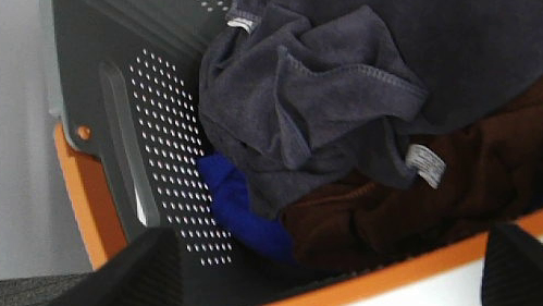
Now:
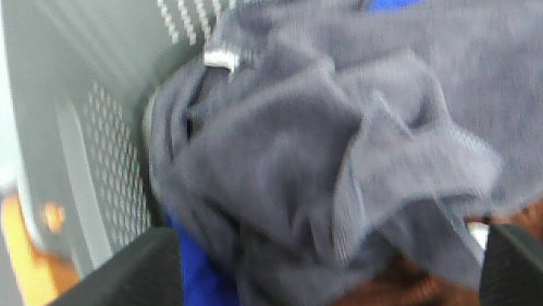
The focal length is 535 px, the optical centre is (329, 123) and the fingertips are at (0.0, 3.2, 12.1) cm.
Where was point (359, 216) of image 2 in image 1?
[297, 134]
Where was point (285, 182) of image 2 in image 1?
[267, 113]
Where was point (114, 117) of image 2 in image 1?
[166, 71]
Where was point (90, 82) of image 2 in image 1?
[139, 49]
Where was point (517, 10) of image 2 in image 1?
out of view
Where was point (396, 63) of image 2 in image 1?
[354, 17]
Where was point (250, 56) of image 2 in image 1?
[259, 19]
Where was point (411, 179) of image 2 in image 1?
[343, 108]
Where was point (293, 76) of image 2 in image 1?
[269, 36]
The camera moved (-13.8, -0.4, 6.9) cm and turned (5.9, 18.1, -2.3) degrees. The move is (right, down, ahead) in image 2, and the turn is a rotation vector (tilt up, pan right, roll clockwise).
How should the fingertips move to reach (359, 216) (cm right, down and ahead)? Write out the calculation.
Match in image 1: (297, 134)
Lens distortion: small
Corrected for the turn = (297, 134) rotated by (-5.9, -18.1, 2.3) degrees = (115, 188)
Parallax in x = 115 - 359 = -244 px
Pixels from centre = 115 - 329 = -214 px
Depth = (focal length × move right - pixels from centre × move ahead) / parallax = (535 × (-13.8) - (-214) × 6.9) / (-244) = (-7383 - (-1476.6)) / (-244) = -5906.4 / (-244) = 24.2 cm
Right of the camera = (x - centre x) × depth / focal length = (359 - 329) × 24.2 / 535 = 1.4 cm
Down from the camera = (y - centre y) × depth / focal length = (216 - 123) × 24.2 / 535 = 4.2 cm
Offset = (right, down, depth) - fingertips = (1.4, 4.2, 24.2) - (0.0, 3.2, 12.1) = (1.4, 1.0, 12.1) cm
Between the fingers? no
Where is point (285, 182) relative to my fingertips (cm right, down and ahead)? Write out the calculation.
Match in image 1: (267, 113)
Lens distortion: small
Corrected for the turn = (267, 113) rotated by (-5.9, -18.1, 2.3) degrees = (82, 164)
Parallax in x = 82 - 285 = -203 px
Pixels from centre = 82 - 329 = -247 px
Depth = (focal length × move right - pixels from centre × move ahead) / parallax = (535 × (-13.8) - (-247) × 6.9) / (-203) = (-7383 - (-1704.3)) / (-203) = -5678.7 / (-203) = 28.0 cm
Right of the camera = (x - centre x) × depth / focal length = (285 - 329) × 28.0 / 535 = -2.3 cm
Down from the camera = (y - centre y) × depth / focal length = (182 - 123) × 28.0 / 535 = 3.1 cm
Offset = (right, down, depth) - fingertips = (-2.3, 3.1, 28.0) - (0.0, 3.2, 12.1) = (-2.3, -0.1, 15.9) cm
Between the fingers? no
